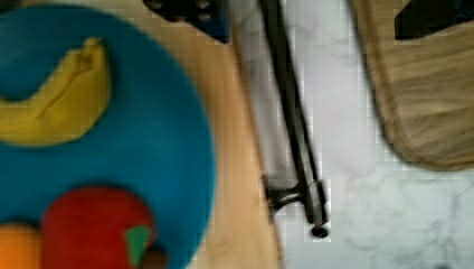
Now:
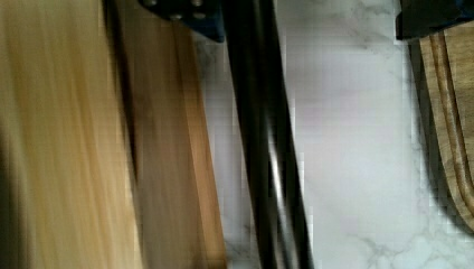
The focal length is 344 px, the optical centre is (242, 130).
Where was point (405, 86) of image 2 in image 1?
[363, 81]
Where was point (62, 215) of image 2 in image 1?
[221, 128]
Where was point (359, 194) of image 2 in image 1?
[341, 143]
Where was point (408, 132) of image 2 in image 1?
[367, 106]
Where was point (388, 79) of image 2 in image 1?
[354, 77]
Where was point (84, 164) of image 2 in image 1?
[229, 108]
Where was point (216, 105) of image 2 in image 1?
[257, 96]
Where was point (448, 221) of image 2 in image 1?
[392, 155]
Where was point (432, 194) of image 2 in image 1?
[382, 140]
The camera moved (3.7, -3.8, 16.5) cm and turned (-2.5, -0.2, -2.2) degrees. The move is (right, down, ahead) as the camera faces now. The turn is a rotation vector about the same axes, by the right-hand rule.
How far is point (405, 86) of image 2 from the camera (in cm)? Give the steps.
Match in image 1: (363, 81)
Lens distortion: small
With the camera's turn undone = (363, 81) rotated by (2.5, 0.2, 2.2) degrees = (367, 70)
Parallax in x = 367 − 405 = -38 px
Pixels from centre = 367 − 242 = 125 px
Depth = (focal length × move right − pixels from centre × move ahead) / parallax = (344 × 3.7 − 125 × 16.5) / (-38) = (1272.8 − 2062.5) / (-38) = -789.7 / (-38) = 20.8 cm
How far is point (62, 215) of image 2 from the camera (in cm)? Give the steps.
Match in image 1: (221, 128)
Lens distortion: small
With the camera's turn undone = (221, 128) rotated by (2.5, 0.2, 2.2) degrees = (223, 112)
Parallax in x = 223 − 62 = 161 px
Pixels from centre = 223 − 242 = -19 px
Depth = (focal length × move right − pixels from centre × move ahead) / parallax = (344 × 3.7 − (-19) × 16.5) / 161 = (1272.8 − (-313.5)) / 161 = 1586.3 / 161 = 9.9 cm
